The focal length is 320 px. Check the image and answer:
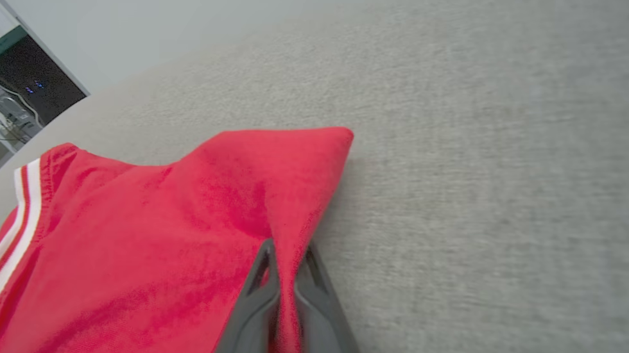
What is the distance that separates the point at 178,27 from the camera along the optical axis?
0.71 meters

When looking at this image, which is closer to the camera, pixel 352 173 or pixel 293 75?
pixel 352 173

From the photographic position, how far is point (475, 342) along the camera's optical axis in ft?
0.26

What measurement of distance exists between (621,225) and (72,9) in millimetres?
1001

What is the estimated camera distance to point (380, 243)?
0.347ft

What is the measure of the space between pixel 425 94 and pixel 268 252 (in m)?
0.10

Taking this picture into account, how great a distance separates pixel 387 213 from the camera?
0.369 feet

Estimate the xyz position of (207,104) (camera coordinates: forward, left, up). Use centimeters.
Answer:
(24.0, 8.0, 5.4)

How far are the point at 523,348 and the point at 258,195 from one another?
0.09m

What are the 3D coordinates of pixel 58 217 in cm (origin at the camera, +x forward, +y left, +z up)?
(16.5, 14.6, -2.2)

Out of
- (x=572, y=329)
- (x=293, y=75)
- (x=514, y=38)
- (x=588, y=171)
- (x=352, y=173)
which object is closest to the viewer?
(x=572, y=329)

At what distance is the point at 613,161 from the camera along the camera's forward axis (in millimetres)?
99

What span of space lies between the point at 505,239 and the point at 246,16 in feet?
2.19

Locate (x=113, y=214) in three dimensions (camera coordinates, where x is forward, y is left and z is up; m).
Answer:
(0.148, 0.100, -0.018)

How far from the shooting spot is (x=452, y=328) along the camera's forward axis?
0.271 ft

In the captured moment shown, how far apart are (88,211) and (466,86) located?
191mm

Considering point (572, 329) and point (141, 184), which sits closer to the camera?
point (572, 329)

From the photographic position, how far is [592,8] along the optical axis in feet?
0.50

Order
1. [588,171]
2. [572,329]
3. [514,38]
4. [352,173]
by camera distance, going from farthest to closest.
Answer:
1. [514,38]
2. [352,173]
3. [588,171]
4. [572,329]

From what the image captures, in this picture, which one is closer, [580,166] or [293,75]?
[580,166]

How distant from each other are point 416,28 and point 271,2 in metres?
0.51

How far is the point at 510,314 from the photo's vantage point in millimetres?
81

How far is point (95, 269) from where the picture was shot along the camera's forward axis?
0.12 meters
